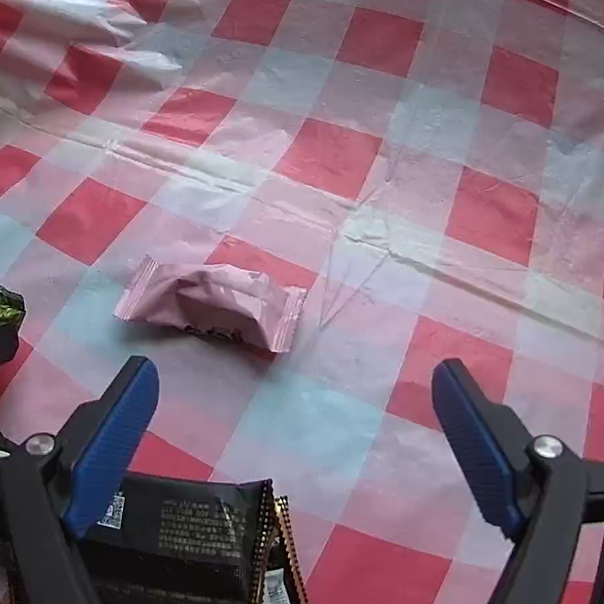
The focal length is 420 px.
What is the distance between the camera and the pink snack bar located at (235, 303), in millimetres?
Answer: 177 millimetres.
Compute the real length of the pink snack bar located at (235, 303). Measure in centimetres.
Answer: 8.3 centimetres.
